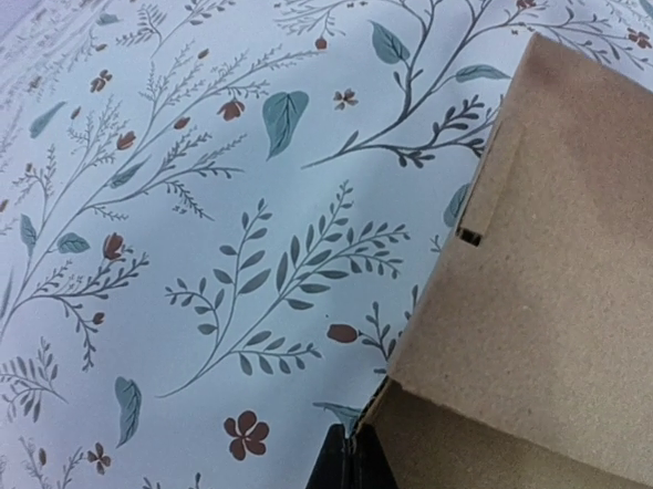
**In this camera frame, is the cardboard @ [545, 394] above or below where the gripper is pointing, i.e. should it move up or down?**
Up

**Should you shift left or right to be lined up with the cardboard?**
Right

